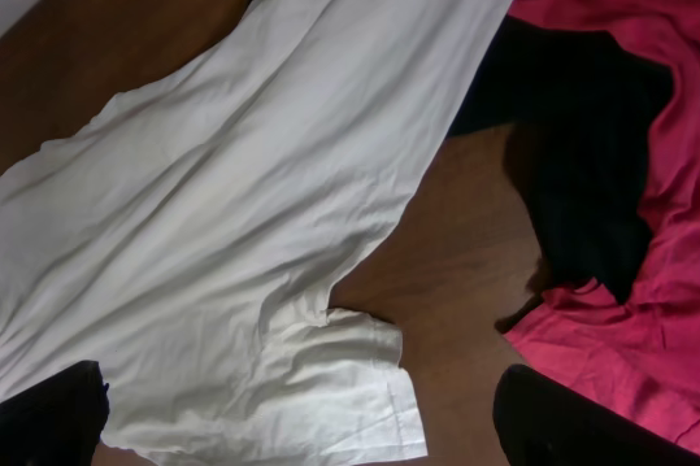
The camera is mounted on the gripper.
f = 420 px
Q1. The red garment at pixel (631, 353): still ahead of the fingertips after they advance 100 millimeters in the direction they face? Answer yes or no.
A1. yes

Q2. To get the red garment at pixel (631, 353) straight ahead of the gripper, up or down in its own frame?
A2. To aim directly at the red garment at pixel (631, 353), the end effector must shift, in its own frame, down.

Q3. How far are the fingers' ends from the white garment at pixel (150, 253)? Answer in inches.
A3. About 14.1 inches straight-line.

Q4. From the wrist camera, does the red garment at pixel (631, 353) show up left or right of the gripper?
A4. Easy: right.

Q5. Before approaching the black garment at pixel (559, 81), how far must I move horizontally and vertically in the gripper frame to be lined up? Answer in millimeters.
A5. The gripper should go 183 millimeters right and 45 millimeters up.

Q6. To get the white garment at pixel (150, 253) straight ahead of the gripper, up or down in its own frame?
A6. It's down.

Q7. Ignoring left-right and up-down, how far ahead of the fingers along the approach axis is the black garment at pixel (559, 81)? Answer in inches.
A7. 9.6 inches or so.

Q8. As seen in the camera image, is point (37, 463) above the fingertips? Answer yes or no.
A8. No.

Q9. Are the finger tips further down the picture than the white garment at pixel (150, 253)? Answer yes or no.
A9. Yes.

